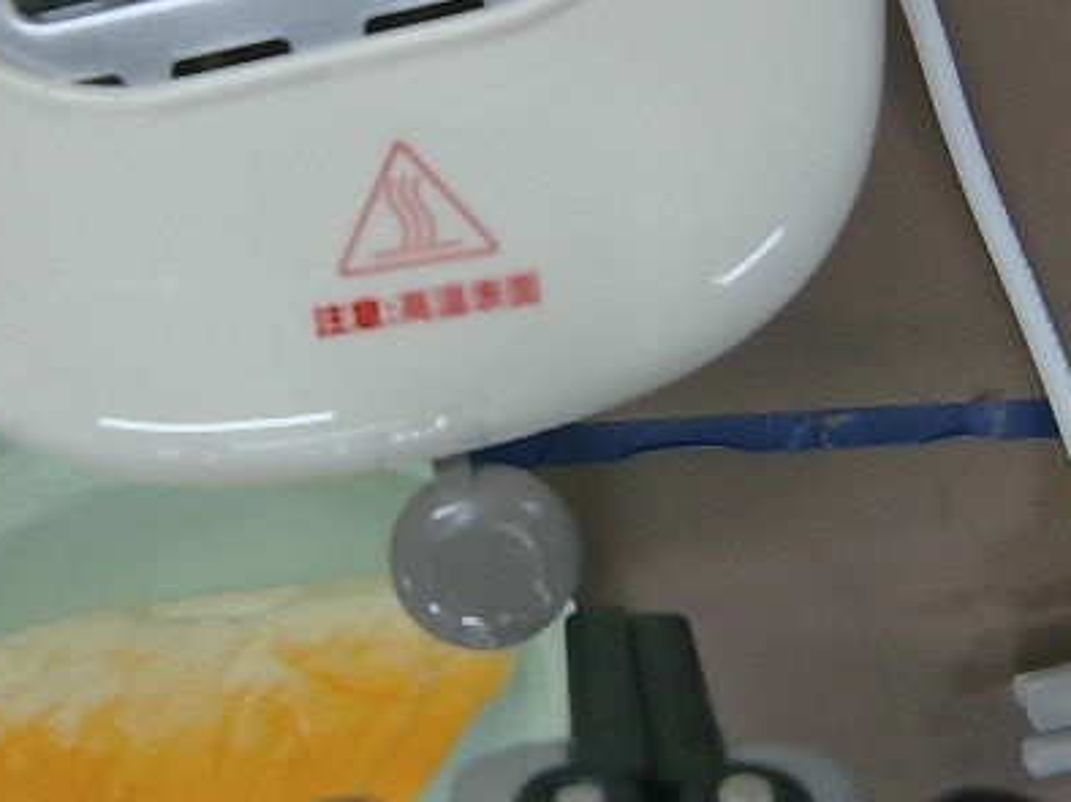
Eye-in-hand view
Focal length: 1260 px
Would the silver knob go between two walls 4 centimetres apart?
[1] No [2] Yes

2

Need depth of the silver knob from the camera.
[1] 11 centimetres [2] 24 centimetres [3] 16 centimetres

3

